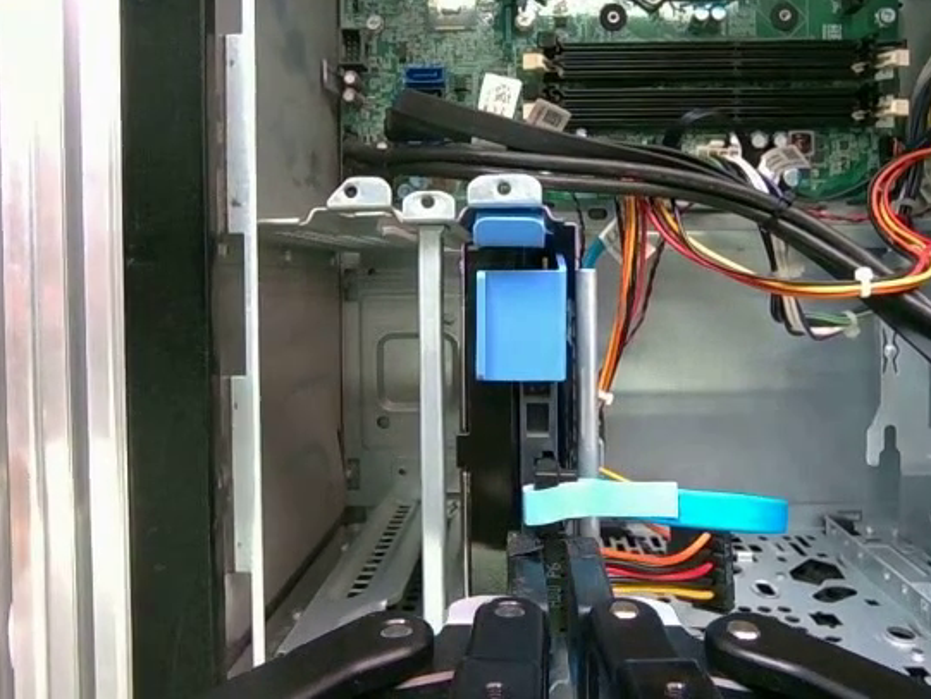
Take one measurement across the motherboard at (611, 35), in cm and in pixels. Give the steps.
True size ≈ 24.3 cm
Edge pixels: (343, 35), (899, 35)
Size in pixels = 899 - 343 = 556 px
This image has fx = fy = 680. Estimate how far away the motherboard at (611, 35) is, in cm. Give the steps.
Depth = focal length * true size / size in pixels = 680 * 24.3 / 556 = 29.7 cm
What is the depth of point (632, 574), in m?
0.166
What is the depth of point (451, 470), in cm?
16.5
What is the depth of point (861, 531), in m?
0.308
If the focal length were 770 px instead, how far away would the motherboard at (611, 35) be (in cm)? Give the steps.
Depth = focal length * true size / size in pixels = 770 * 24.3 / 556 = 33.7 cm
